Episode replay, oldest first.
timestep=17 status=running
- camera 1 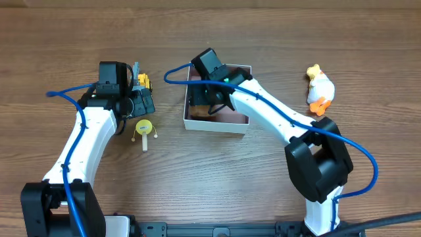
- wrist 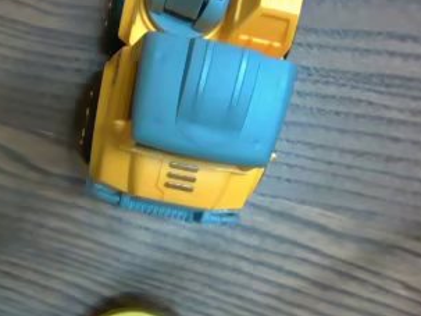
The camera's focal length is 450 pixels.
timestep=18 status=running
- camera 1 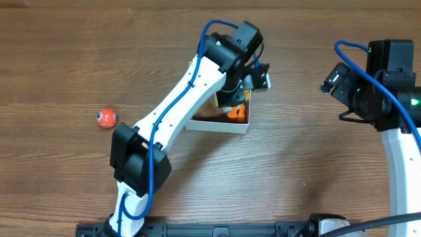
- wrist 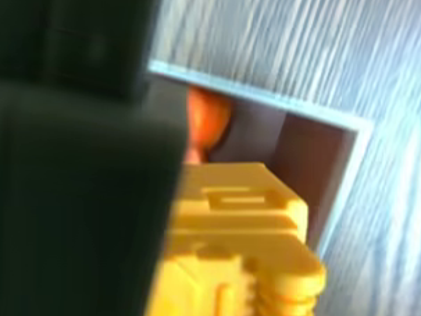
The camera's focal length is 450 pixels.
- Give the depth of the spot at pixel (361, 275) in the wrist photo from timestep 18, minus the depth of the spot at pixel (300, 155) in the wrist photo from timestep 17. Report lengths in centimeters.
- 6.7 centimeters.
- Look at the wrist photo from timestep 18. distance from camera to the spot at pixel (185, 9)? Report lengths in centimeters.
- 22.4 centimeters.
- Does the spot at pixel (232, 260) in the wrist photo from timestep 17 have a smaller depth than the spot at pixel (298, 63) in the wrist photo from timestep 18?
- Yep.
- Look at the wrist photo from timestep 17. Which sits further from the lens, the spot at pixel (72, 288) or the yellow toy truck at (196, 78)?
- The spot at pixel (72, 288).
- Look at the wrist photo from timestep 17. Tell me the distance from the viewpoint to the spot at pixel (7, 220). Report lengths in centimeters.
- 16.4 centimeters.
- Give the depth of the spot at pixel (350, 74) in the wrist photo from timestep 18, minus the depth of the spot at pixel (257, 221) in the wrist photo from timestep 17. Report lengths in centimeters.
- 4.9 centimeters.
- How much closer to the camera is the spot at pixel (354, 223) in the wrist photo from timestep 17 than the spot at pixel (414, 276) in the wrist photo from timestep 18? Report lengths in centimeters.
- 6.5 centimeters.
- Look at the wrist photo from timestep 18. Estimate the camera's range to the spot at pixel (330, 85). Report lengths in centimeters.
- 23.9 centimeters.
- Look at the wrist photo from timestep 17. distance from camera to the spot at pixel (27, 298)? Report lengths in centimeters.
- 16.5 centimeters.
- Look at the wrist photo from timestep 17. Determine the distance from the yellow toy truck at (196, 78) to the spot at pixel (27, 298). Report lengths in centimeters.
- 11.3 centimeters.
